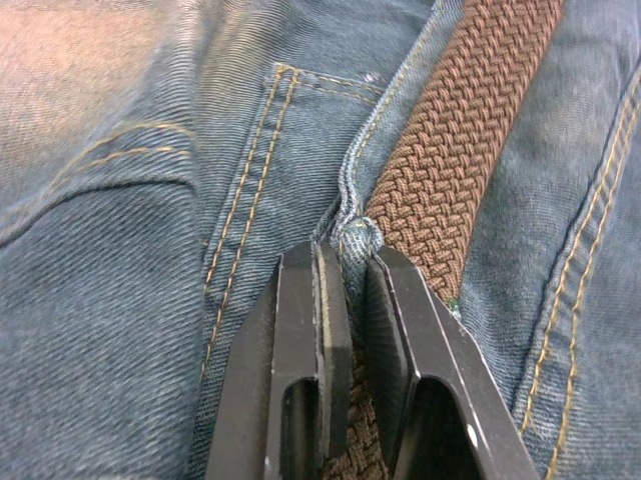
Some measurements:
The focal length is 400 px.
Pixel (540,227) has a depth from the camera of 0.111 m.
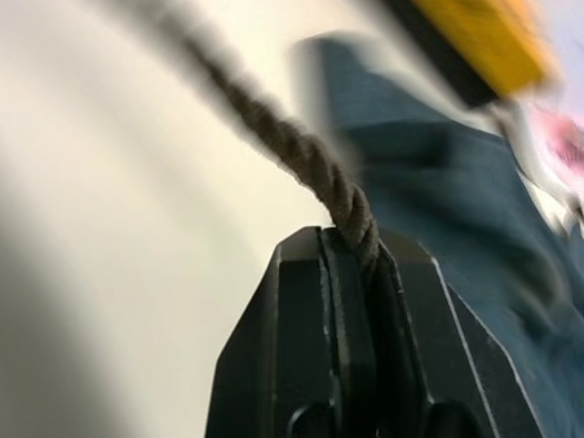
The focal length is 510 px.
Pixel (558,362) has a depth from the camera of 0.288 m.
